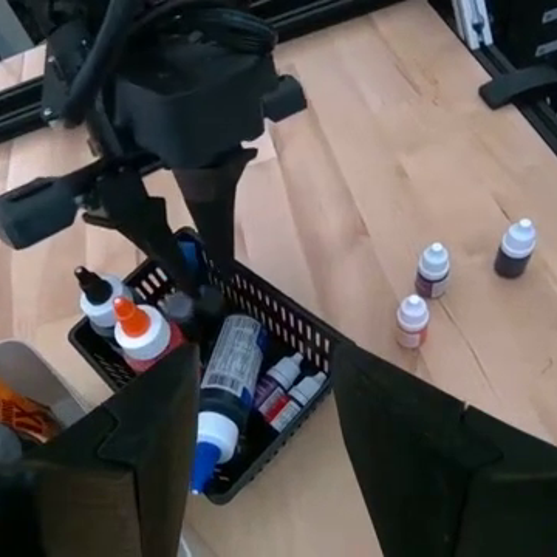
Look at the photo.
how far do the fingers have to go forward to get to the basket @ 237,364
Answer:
16.1 cm.
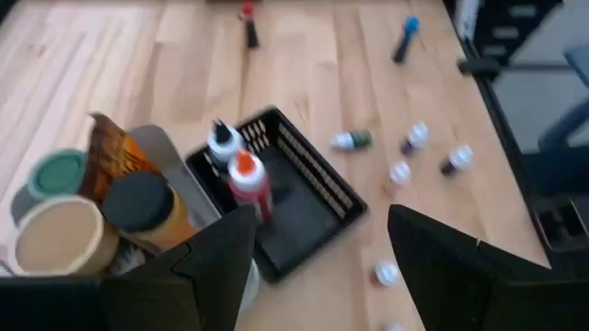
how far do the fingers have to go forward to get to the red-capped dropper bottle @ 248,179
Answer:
12.3 cm.
